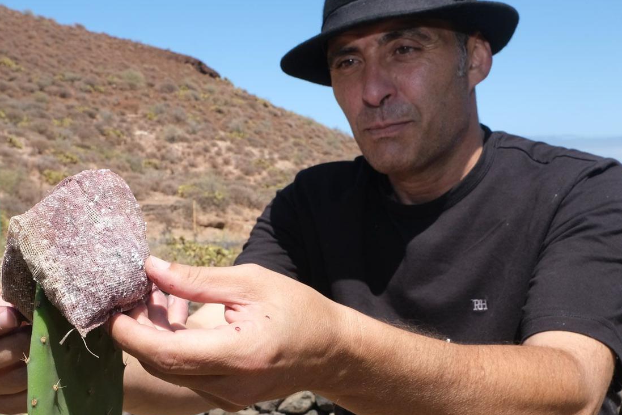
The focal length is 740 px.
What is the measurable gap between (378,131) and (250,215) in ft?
62.4

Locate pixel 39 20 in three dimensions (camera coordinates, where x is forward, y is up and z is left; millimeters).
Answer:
(43622, 10775, 15712)

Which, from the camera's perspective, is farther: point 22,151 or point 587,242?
point 22,151

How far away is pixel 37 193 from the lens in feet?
61.5

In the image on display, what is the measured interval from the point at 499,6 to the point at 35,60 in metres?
37.2

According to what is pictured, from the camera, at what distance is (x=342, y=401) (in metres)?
1.32

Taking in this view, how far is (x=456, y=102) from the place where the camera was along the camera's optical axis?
211 centimetres

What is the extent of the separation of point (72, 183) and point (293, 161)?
31.8 metres

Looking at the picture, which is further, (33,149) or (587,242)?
(33,149)

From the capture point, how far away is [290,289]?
1.17 metres

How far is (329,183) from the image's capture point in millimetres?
2235

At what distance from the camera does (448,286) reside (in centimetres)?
192

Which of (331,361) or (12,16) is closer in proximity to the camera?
(331,361)

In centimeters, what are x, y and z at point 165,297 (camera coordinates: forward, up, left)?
(135, -16, 27)

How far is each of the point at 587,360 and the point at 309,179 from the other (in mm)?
1051

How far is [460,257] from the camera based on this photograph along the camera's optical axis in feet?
6.37

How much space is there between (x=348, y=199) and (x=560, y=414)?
3.06 feet

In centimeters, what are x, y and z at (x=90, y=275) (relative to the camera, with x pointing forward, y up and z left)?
(108, -10, 32)

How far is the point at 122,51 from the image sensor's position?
4462cm

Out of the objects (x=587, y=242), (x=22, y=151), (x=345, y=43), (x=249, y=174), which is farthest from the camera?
(x=249, y=174)

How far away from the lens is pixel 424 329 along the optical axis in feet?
6.46

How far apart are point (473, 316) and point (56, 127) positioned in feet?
89.3

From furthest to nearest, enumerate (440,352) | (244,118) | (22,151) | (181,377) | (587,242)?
(244,118), (22,151), (587,242), (440,352), (181,377)
